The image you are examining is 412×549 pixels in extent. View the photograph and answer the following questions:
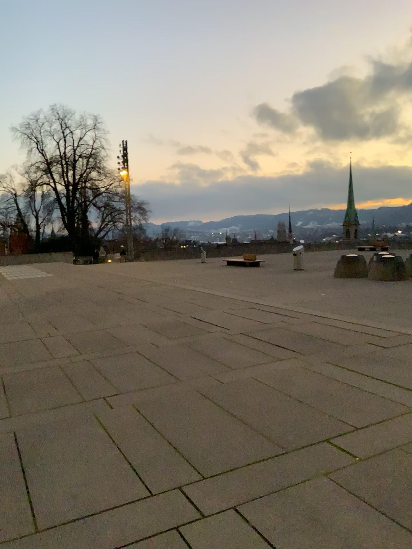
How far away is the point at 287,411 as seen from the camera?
14.2ft

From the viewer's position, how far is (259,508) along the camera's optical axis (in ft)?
9.43

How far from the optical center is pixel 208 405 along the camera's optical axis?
4605 millimetres

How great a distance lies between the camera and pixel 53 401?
489 cm

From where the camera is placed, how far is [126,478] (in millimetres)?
3316

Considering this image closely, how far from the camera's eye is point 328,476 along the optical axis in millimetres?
3205

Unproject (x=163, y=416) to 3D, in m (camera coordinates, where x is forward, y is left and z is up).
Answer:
(4.41, 0.41, -1.42)

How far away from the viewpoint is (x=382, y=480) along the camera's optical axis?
3.12 meters

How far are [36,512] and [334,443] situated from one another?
2253 mm

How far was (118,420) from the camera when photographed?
4363mm

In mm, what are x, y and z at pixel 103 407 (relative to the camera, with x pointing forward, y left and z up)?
(4691, 1049, -1429)

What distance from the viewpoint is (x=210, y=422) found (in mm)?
4203

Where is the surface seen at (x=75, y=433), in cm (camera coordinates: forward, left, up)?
(411, 117, -148)

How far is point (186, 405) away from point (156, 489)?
149 cm
